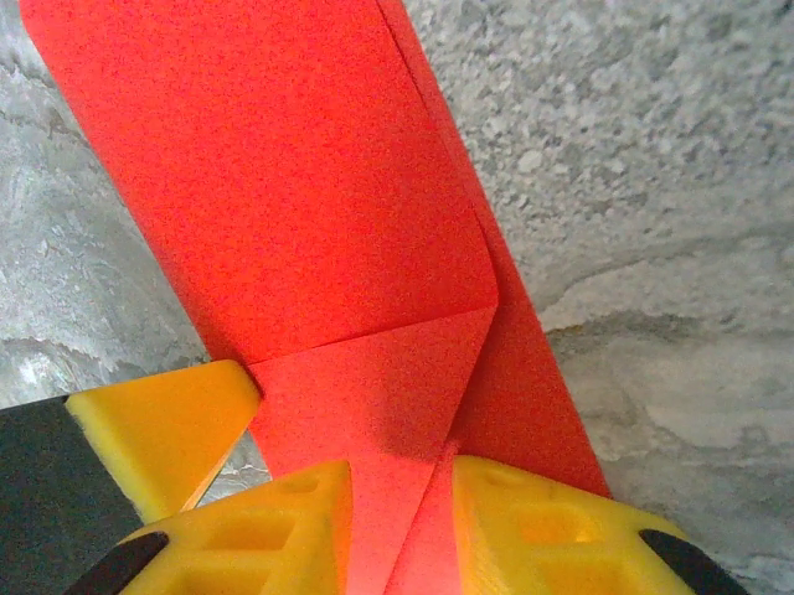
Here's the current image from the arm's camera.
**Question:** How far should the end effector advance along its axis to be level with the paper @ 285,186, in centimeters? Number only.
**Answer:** 2.2

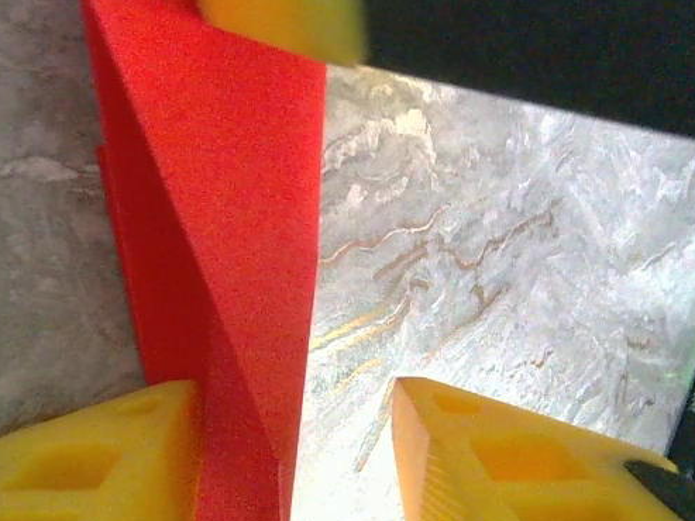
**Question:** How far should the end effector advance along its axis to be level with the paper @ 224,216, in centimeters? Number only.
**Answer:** 0.8

